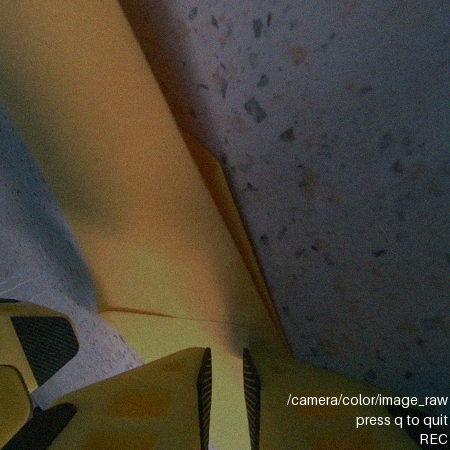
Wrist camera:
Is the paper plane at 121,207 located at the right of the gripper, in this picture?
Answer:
No
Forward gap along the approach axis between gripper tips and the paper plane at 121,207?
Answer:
3.1 cm
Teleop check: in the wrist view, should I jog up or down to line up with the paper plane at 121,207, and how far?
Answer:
3.0 cm up
